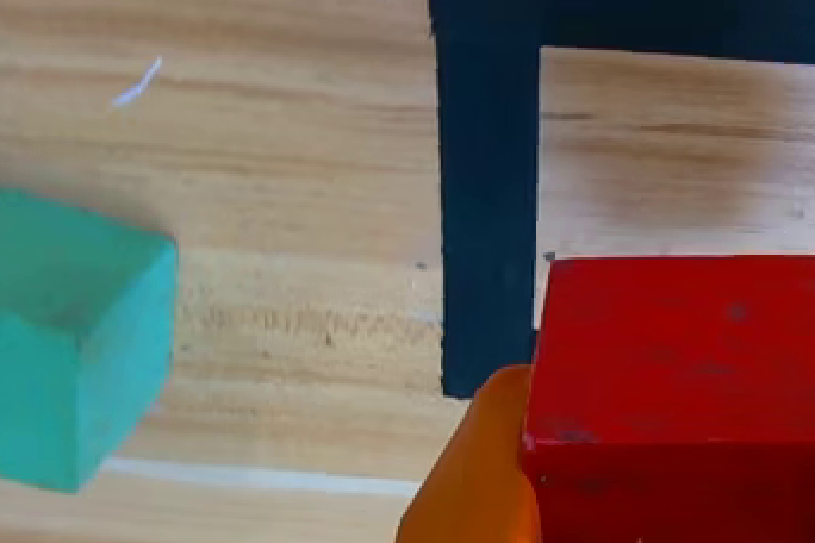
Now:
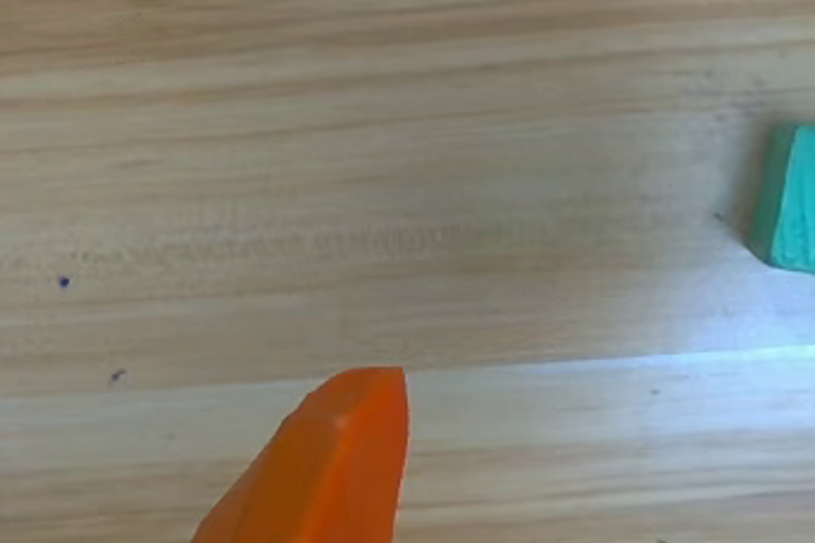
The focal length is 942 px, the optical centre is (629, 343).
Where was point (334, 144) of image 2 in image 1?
out of view
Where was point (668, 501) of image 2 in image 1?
out of view
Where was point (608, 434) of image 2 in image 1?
out of view
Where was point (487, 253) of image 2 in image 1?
out of view
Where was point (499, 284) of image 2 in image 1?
out of view
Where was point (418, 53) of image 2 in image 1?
out of view
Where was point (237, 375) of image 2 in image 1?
out of view
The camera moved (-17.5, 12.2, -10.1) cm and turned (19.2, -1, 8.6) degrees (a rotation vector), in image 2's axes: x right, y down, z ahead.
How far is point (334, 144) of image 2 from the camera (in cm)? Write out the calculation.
Same point in image 1: out of view, so can't triangulate
Depth by eye ~ 29.4 cm
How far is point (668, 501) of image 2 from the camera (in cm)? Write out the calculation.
Same point in image 1: out of view, so can't triangulate
Depth by eye ~ 32.1 cm
